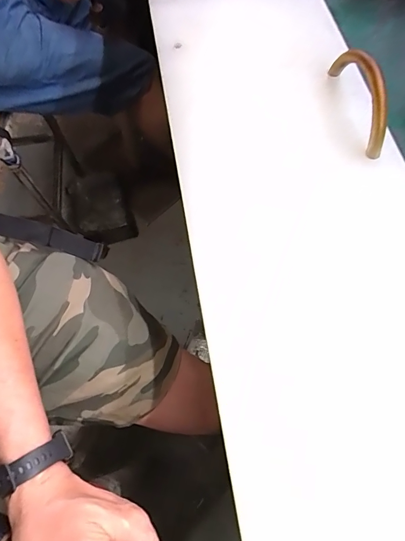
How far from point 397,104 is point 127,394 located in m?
0.483

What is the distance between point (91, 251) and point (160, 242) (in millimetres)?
823

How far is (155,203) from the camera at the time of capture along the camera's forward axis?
134.4 cm

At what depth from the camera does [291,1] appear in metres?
0.508

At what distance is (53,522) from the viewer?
0.229 metres

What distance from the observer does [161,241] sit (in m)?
1.282

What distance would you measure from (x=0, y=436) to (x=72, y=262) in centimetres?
23.6

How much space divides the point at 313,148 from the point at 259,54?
0.497ft

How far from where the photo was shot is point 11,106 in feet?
2.700

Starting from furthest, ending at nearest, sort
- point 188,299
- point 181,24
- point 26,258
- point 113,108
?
point 188,299, point 113,108, point 181,24, point 26,258

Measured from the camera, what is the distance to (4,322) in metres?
0.285

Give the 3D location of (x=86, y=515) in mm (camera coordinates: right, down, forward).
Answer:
(-75, 159, 235)

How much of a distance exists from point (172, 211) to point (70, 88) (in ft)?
1.693

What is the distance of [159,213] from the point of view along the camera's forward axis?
1328 millimetres

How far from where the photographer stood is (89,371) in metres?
0.403

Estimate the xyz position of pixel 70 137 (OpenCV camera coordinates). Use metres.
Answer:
(-0.532, -0.534, 1.462)

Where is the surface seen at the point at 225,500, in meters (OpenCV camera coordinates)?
(0.059, 0.585, 0.921)

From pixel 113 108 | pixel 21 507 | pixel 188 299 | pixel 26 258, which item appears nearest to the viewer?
pixel 21 507

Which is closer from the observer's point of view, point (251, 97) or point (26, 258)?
point (26, 258)

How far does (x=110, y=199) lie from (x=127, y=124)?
0.296 metres

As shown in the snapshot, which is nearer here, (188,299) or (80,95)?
(80,95)

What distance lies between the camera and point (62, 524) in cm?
22.8
